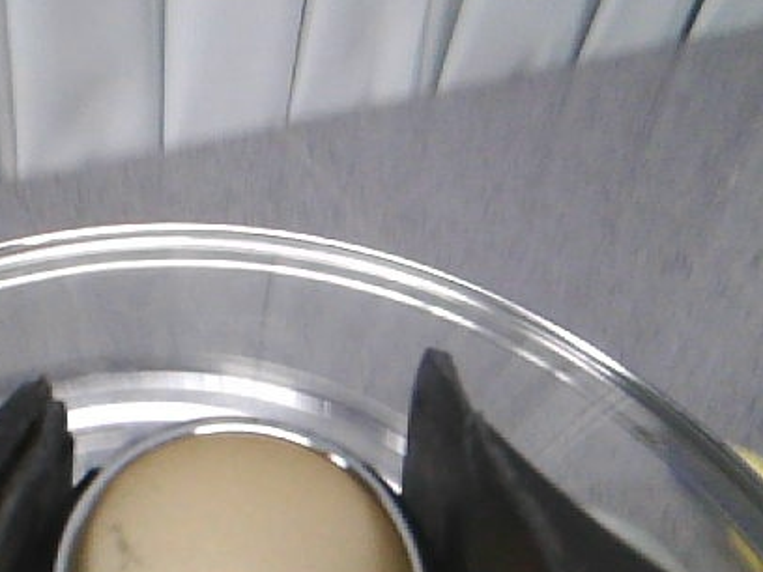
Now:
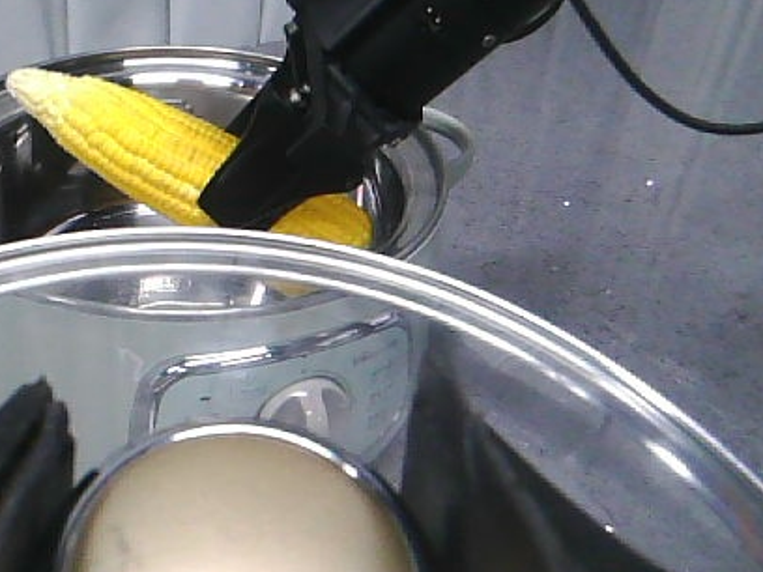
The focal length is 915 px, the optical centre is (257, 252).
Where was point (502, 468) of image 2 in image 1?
on the gripper
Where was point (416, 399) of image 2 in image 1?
on the gripper
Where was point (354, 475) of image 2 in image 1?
moved
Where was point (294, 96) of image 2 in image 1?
out of view
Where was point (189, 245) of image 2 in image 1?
moved
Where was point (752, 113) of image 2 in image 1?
out of view
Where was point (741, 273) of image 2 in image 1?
out of view
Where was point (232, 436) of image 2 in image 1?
moved
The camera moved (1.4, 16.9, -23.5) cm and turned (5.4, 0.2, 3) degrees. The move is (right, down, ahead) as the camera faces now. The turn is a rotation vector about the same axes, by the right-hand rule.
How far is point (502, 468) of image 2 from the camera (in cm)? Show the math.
Same point in image 1: it moves with the camera, so can't triangulate
Estimated depth ≈ 9.5 cm
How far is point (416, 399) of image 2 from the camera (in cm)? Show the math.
Same point in image 1: it moves with the camera, so can't triangulate
Estimated depth ≈ 11.9 cm
